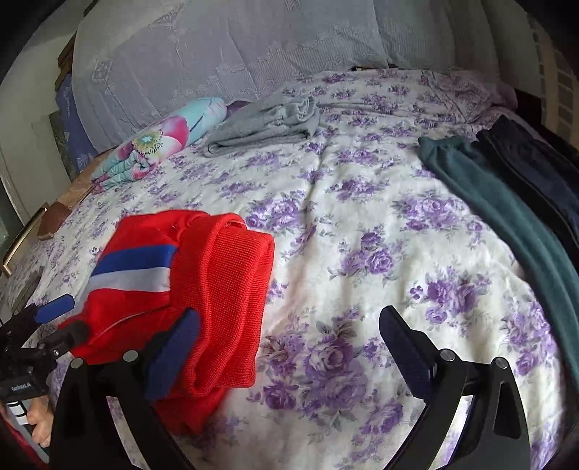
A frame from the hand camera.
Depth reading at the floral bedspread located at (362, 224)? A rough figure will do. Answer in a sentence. From where the picture was taken, the floral bedspread located at (362, 224) is about 19 cm away.
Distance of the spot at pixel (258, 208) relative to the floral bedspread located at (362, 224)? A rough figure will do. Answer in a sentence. A string stretched from the floral bedspread located at (362, 224) to the spot at pixel (258, 208) would measure 11 cm.
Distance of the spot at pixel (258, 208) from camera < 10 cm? Nope
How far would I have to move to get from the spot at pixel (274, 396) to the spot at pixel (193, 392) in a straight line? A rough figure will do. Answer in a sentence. As the crow flies, the spot at pixel (274, 396) to the spot at pixel (193, 392) is 5 cm.
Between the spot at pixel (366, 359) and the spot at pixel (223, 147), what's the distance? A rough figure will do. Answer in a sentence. Measured point to point, the spot at pixel (366, 359) and the spot at pixel (223, 147) are 49 cm apart.
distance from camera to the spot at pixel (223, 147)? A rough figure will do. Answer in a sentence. By my estimate, the spot at pixel (223, 147) is 45 cm from the camera.
